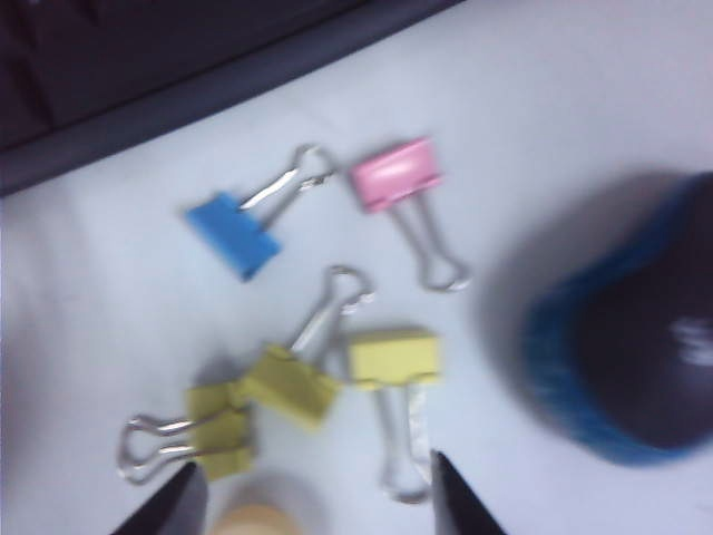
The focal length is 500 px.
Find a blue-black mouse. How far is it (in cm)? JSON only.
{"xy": [619, 334], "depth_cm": 12.6}
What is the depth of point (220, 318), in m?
0.157
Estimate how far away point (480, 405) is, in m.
0.153
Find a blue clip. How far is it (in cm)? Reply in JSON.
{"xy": [236, 234], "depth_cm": 15.5}
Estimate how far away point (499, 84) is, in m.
0.174
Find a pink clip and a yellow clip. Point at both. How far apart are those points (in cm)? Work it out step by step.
Pink clip: at (402, 172), depth ≈ 16.0 cm
Yellow clip: at (387, 357), depth ≈ 14.9 cm
Gap across the image ≈ 5.7 cm
Depth gap = 16.0 - 14.9 = 1.1 cm
Distance = √(gap across the image² + depth gap²) = √(5.7² + 1.1²) = 5.8 cm
